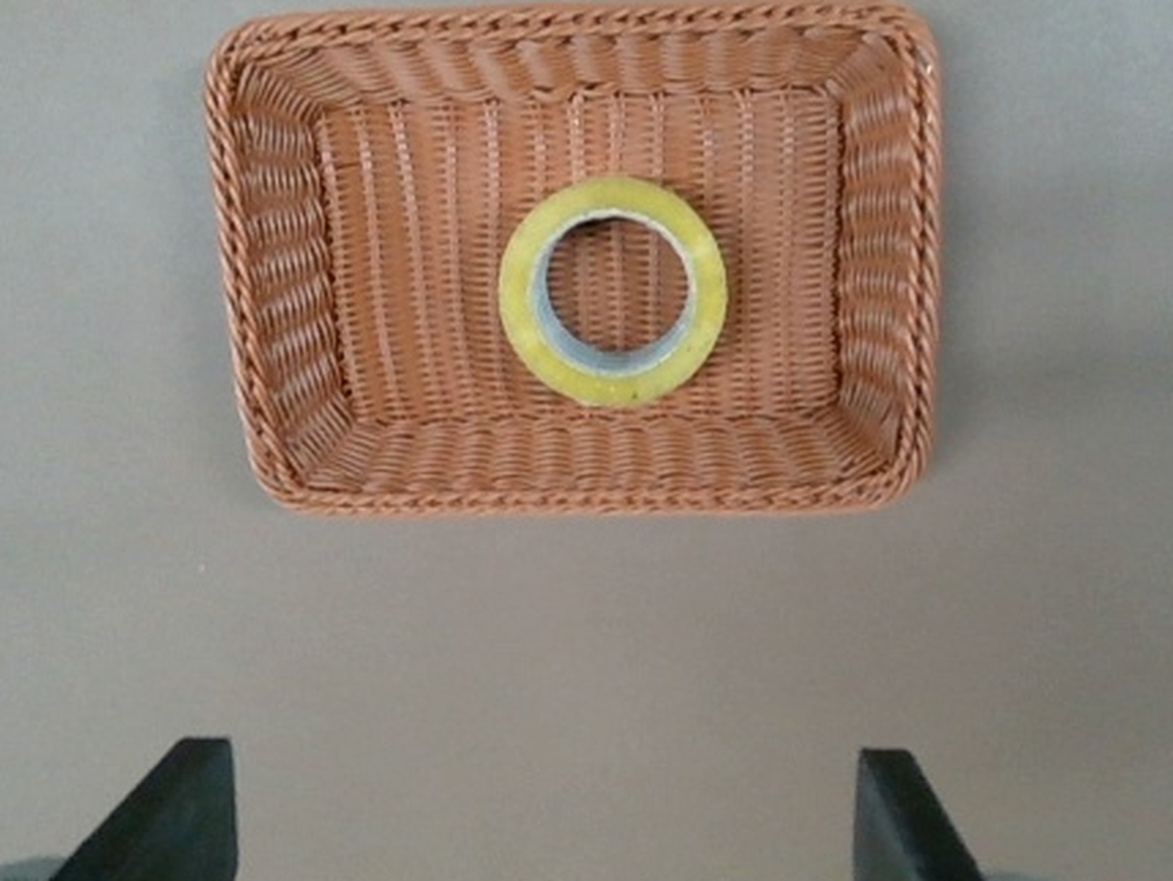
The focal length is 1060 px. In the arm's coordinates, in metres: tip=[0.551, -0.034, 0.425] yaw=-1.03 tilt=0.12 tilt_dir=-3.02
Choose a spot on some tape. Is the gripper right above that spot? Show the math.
Tape: pixel (579, 369)
Spot straight below the gripper: (629, 384)
Error right in the image: about -0.025 m
Error up in the image: about 0.008 m
Image right, in the arm's axes = (cos(yaw), sin(yaw)) = (cos(-1.03), sin(-1.03)) = (0.515, -0.857)
Image up, in the arm's axes = (-sin(yaw), cos(yaw)) = (0.857, 0.515)
Move = error right * image right + error up * image up = -0.025 * (0.515, -0.857) + 0.008 * (0.857, 0.515) = (-0.006, 0.026) m
Goal = tip + move = (0.551, -0.034) + (-0.006, 0.026) = (0.545, -0.008) m
Length of the move = sqrt((-0.006)^2 + 0.026^2) = 0.027 m
Lined up (within 0.02 m)? 0.027 >= 0.02, so no
